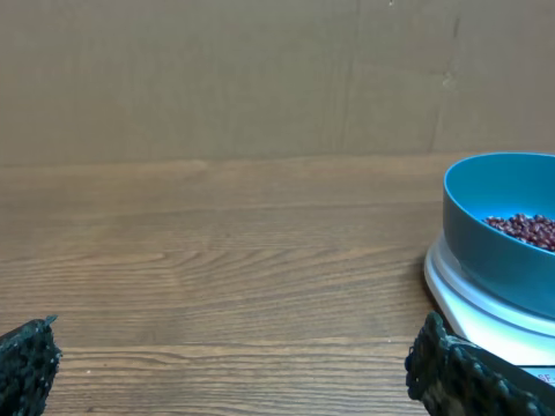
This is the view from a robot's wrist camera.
In the photo, the blue bowl at (500, 184) is found to the right of the gripper.
Along the gripper's pointing direction, the blue bowl at (500, 184) lies ahead of the fingertips by 25.4 centimeters.
